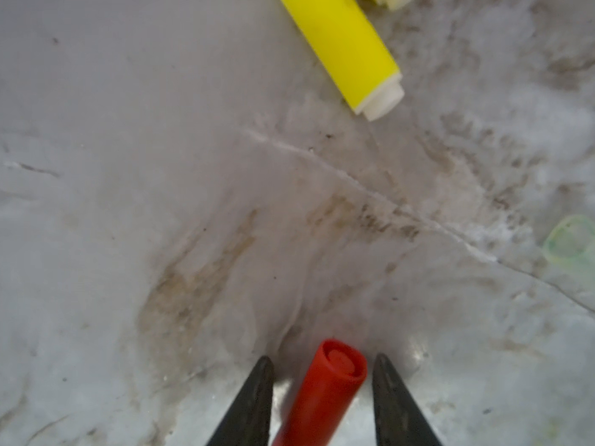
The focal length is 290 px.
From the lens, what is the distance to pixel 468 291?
0.291 feet

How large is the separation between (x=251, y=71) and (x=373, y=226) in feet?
0.189

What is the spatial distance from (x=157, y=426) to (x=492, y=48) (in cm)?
16.0

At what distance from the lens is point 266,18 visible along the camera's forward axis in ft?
0.265

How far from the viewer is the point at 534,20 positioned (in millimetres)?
73

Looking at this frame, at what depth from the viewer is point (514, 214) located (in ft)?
0.272

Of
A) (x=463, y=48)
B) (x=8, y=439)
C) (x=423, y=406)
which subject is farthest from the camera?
(x=8, y=439)

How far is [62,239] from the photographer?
3.99 inches

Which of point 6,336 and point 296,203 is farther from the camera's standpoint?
point 6,336

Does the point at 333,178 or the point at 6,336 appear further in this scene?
the point at 6,336

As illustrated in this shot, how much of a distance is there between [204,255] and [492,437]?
0.114 metres

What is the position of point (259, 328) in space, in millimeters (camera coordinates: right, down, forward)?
(-12, 33, 99)

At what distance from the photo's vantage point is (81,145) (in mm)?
95

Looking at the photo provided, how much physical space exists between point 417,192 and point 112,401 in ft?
0.410

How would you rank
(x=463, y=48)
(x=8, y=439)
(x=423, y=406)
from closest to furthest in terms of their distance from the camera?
1. (x=463, y=48)
2. (x=423, y=406)
3. (x=8, y=439)

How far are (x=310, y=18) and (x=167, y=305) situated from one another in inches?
3.65

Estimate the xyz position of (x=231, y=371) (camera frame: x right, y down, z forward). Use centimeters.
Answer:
(-2.2, 4.8, 10.3)

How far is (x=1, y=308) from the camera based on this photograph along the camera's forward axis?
0.108 meters

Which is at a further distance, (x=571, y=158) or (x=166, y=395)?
(x=166, y=395)

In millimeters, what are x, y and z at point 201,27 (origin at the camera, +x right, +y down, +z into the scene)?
(-28, -54, 84)

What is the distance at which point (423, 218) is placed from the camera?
0.283 ft

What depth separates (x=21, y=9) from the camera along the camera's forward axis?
90 mm

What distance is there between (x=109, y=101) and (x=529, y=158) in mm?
129
